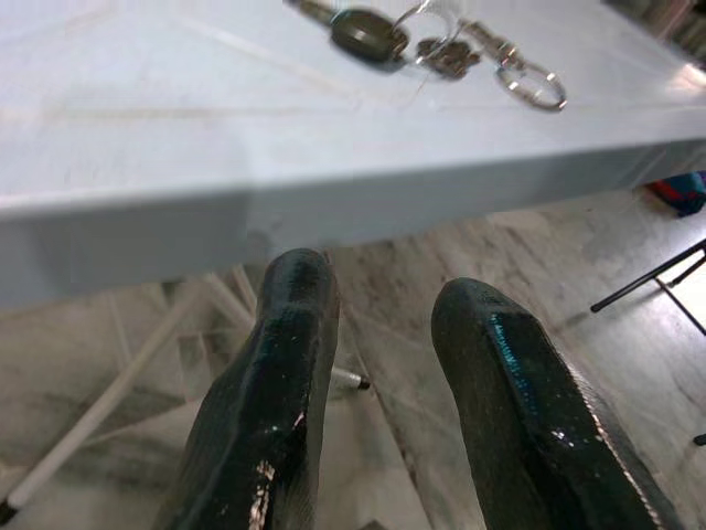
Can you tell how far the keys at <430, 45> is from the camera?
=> Approx. 29.3 centimetres
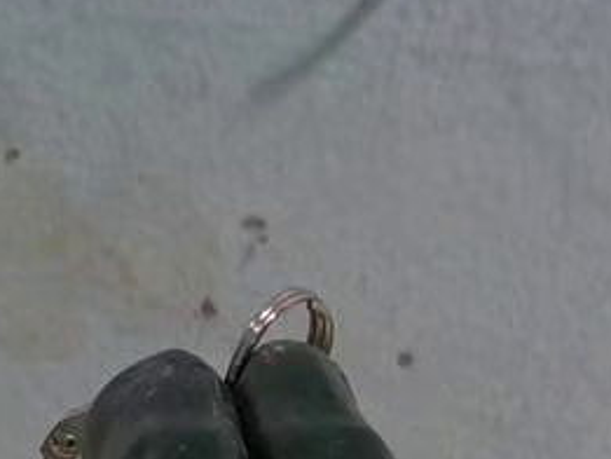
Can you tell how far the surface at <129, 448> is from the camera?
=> Approx. 7.1 centimetres
